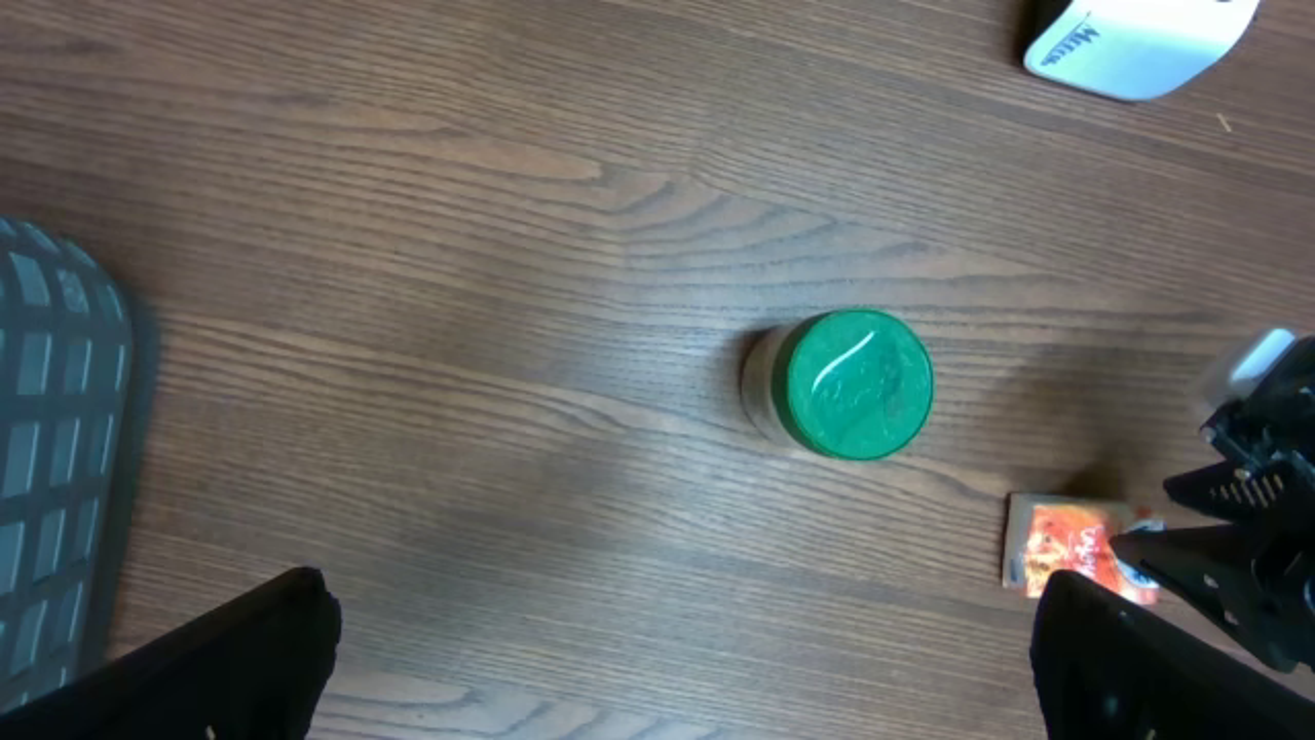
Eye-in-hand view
Q1. How long does the jar at (837,381) measure from end to end?
A1. Roughly 0.092m

Q2. I'm wondering whether the jar at (837,381) is less wide than 0.09m.
A2. Yes

Q3. Distance of the jar at (837,381) from the lens?
A3. Roughly 0.279m

